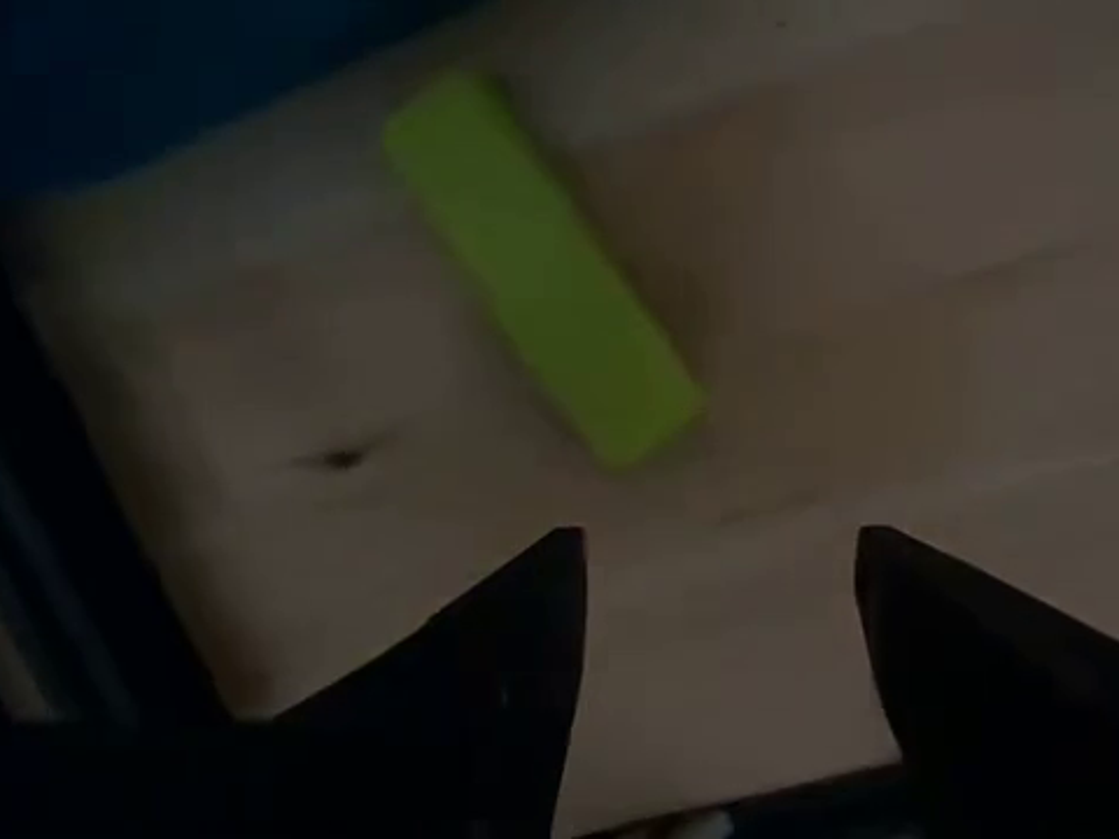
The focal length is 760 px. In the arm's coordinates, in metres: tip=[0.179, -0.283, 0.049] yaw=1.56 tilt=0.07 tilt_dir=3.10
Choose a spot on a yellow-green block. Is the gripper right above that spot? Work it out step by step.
Yellow-green block: at (542, 264)
Where the gripper would land: (695, 431)
Offset right in the image: about -0.031 m
Offset up in the image: about 0.038 m
Image right, in the arm's axes = (cos(yaw), sin(yaw)) = (cos(1.56), sin(1.56)) = (0.011, 1.000)
Image up, in the arm's axes = (-sin(yaw), cos(yaw)) = (-1.000, 0.011)
Move = offset right * image right + offset up * image up = -0.031 * (0.011, 1.000) + 0.038 * (-1.000, 0.011) = (-0.038, -0.031) m
Target = tip + move = (0.179, -0.283) + (-0.038, -0.031) = (0.141, -0.314) m
Distance to move = sqrt((-0.038)^2 + (-0.031)^2) = 0.049 m
Lined up (within 0.02 m)? 0.049 >= 0.02, so no
